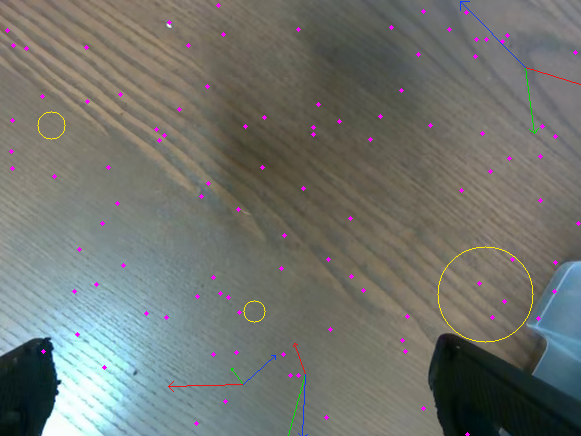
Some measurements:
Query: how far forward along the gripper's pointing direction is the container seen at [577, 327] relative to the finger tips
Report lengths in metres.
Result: 0.164
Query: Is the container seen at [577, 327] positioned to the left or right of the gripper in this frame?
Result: right
